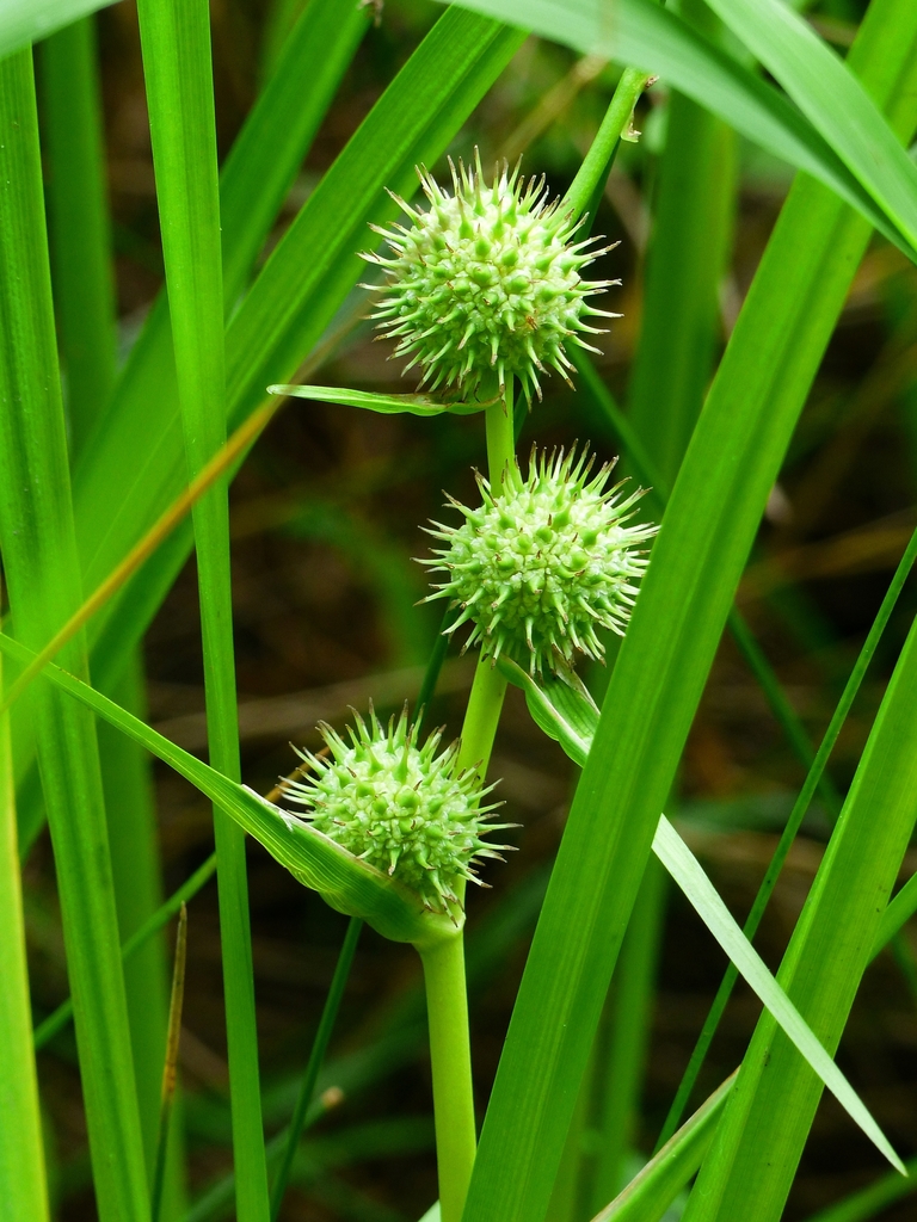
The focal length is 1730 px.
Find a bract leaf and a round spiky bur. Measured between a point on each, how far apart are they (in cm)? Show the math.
Bract leaf: pixel (700, 898), depth ≈ 14.4 cm
Round spiky bur: pixel (488, 284), depth ≈ 15.4 cm
Difference in the image plane ≈ 5.6 cm
Depth difference = 15.4 - 14.4 = 1.0 cm
Straight-line distance = √(difference in the image plane² + depth difference²) = √(5.6² + 1.0²) = 5.7 cm
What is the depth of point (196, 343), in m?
0.151
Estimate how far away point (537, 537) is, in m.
0.157
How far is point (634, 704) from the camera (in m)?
0.138
